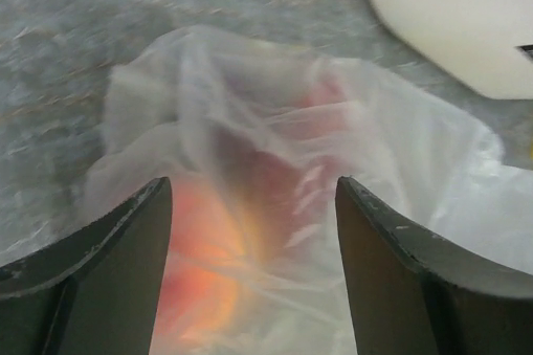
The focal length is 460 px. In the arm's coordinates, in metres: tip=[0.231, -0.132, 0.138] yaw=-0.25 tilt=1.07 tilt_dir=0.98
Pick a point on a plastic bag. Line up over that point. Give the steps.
Plastic bag: at (253, 118)
Spot straight below the gripper: (136, 183)
Error right in the image ≈ 0.071 m
Error up in the image ≈ 0.040 m
Image right, in the arm's axes = (cos(yaw), sin(yaw)) = (cos(-0.25), sin(-0.25)) = (0.969, -0.247)
Image up, in the arm's axes = (-sin(yaw), cos(yaw)) = (0.247, 0.969)
Move = error right * image right + error up * image up = 0.071 * (0.969, -0.247) + 0.040 * (0.247, 0.969) = (0.079, 0.021) m
Target = tip + move = (0.231, -0.132) + (0.079, 0.021) = (0.310, -0.111) m
Distance to move = sqrt(0.079^2 + 0.021^2) = 0.082 m
Already lined up (within 0.02 m)? 0.082 >= 0.02, so no
